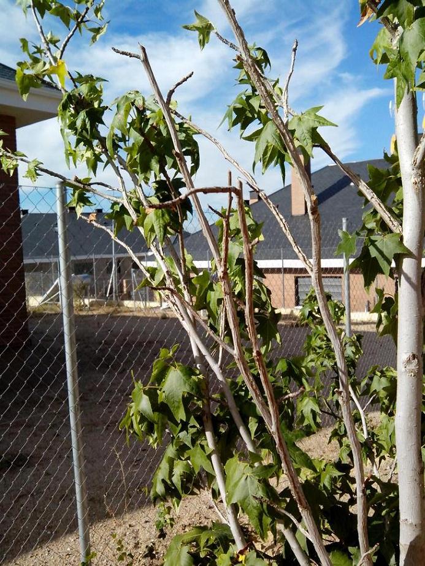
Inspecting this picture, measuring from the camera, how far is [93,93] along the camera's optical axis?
1938mm

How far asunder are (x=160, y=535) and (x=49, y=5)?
291 cm

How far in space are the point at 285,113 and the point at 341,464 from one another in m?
1.51

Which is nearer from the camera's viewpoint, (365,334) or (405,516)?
(405,516)

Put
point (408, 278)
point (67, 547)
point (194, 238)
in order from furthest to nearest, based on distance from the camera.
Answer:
point (194, 238), point (67, 547), point (408, 278)

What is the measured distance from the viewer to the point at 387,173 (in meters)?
1.74

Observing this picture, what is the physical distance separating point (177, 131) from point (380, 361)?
8.62 meters

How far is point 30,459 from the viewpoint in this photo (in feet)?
16.5

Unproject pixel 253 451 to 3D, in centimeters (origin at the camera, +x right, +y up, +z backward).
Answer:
(13, -55, -171)

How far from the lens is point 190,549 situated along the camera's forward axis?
6.07ft

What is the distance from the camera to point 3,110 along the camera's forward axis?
8336 mm

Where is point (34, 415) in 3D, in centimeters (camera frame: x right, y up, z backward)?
(-222, -165, -650)

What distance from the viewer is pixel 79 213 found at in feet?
7.54

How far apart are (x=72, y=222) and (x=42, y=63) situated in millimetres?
16225

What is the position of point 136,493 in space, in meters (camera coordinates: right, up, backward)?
(-0.60, -1.66, -4.13)

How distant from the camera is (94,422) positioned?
20.4 ft

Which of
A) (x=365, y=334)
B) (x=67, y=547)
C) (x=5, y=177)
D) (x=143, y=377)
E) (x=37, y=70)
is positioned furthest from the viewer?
(x=365, y=334)

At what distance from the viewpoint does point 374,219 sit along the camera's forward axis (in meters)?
1.85

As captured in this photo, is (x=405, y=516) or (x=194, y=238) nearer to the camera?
(x=405, y=516)

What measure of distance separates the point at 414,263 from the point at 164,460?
3.86 ft

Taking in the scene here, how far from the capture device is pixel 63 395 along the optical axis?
24.2 feet

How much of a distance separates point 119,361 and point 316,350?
21.7ft

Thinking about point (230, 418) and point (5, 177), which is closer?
point (230, 418)
